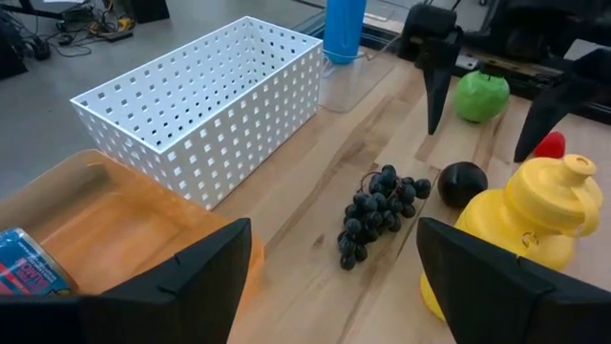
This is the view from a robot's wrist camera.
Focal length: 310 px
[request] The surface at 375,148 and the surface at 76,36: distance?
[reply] About 119.7 inches.
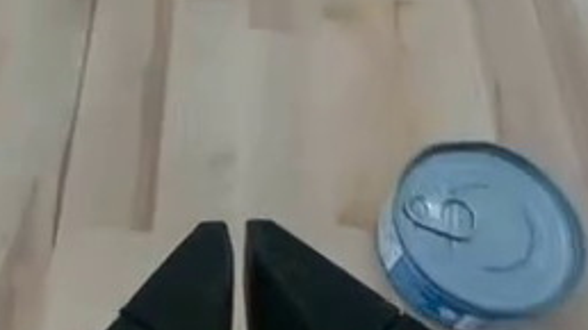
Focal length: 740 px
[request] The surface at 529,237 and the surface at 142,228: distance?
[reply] About 6.8 inches.
